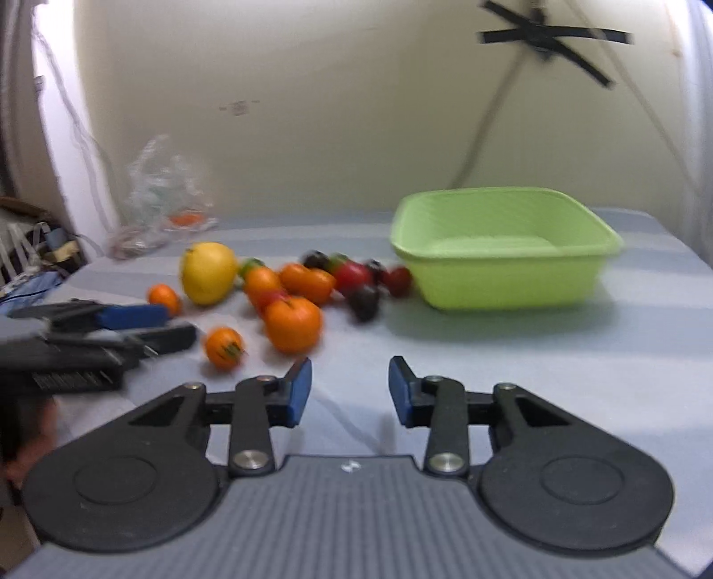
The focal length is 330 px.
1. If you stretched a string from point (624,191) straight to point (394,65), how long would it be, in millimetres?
Best guess: 389 millimetres.
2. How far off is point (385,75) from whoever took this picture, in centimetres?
Estimated at 40.5 centimetres.
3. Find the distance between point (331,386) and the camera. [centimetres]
Maybe 19.3 centimetres.
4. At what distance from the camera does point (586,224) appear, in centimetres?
About 23.5 centimetres from the camera.
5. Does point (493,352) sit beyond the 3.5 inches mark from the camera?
Yep.
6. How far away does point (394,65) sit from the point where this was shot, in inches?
Around 15.4 inches.
